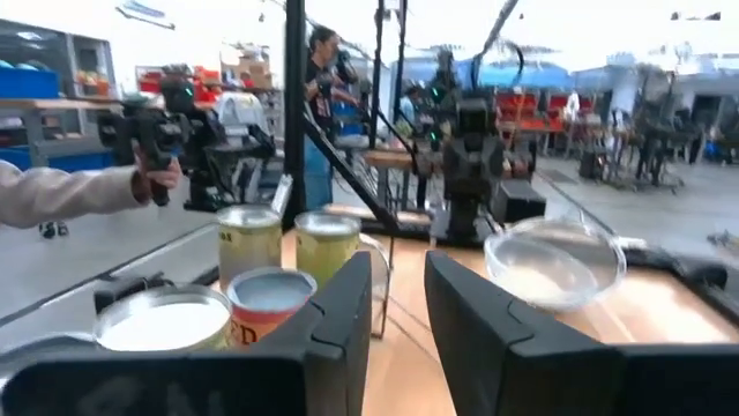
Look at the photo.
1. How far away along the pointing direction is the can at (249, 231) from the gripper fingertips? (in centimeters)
23.6cm
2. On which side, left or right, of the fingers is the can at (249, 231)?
Left
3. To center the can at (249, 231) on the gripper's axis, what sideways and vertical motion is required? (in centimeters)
12.7cm to the left / 9.3cm down
